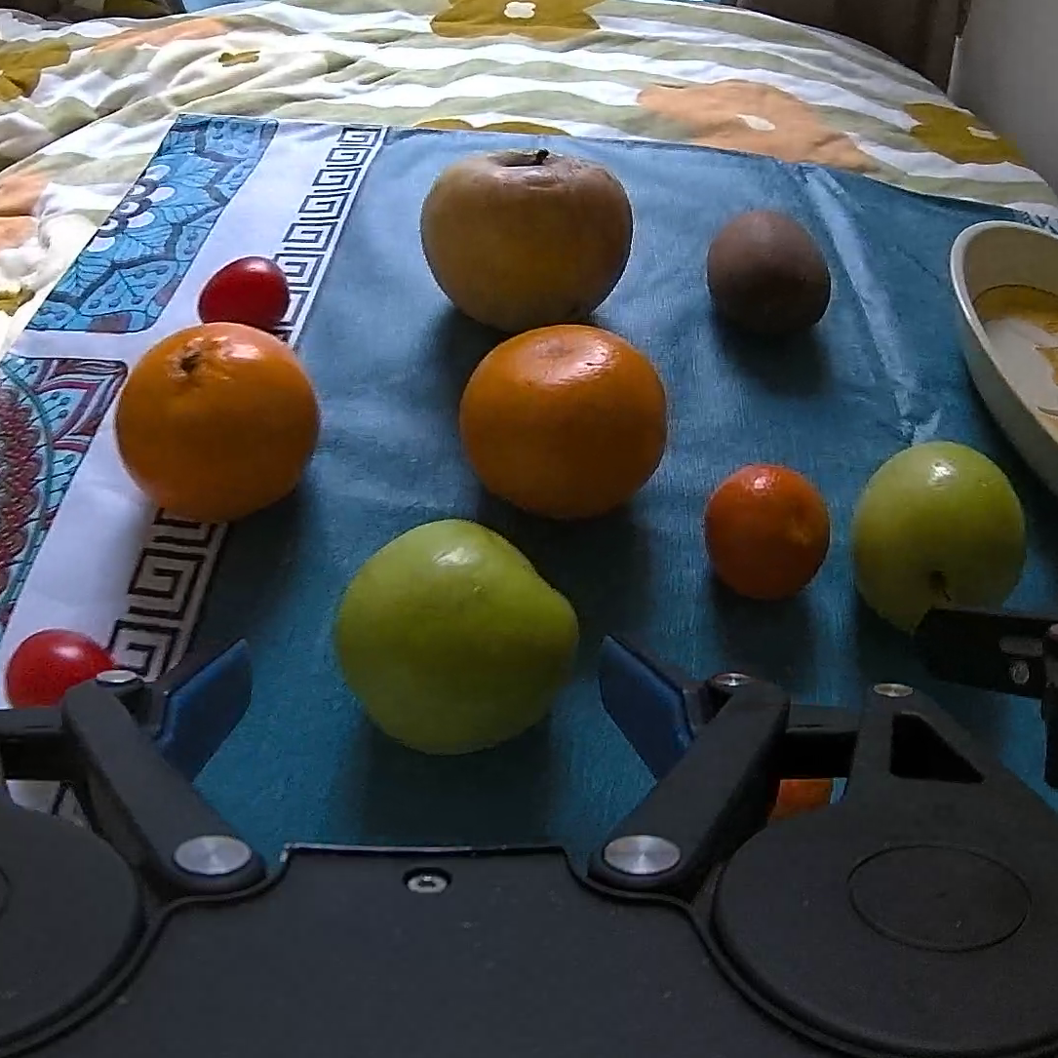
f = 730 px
> If some code reports x(the mandarin located at 767,529) < x(the green apple) for this photo, which way across the image, left or right, does its x-axis run?
A. left
B. right
A. left
> If a spotlight sweeping sideways lit the cherry tomato located at 56,669 first and then the green apple, which way was it moving, right or left?
A. right
B. left
A. right
> Which edge should a side-to-side scan start from, right or left, if the cherry tomato located at 56,669 is meant to come after the mandarin located at 767,529?
A. left
B. right
B. right
> Would the teal cloth located at 692,602 be cut away before the middle if you cropped the photo bit by bit from its right side?
A. yes
B. no
A. yes
